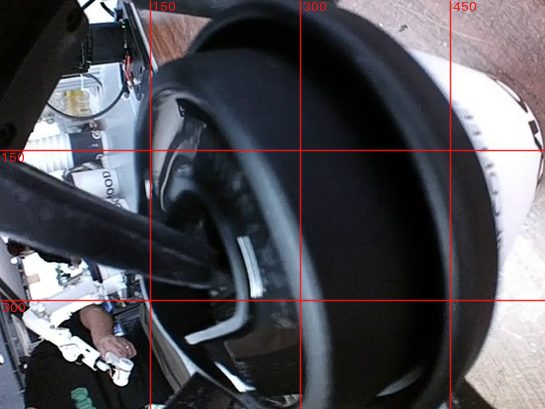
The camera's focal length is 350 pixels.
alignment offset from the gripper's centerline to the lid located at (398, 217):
right 0.7 cm, up 6.7 cm
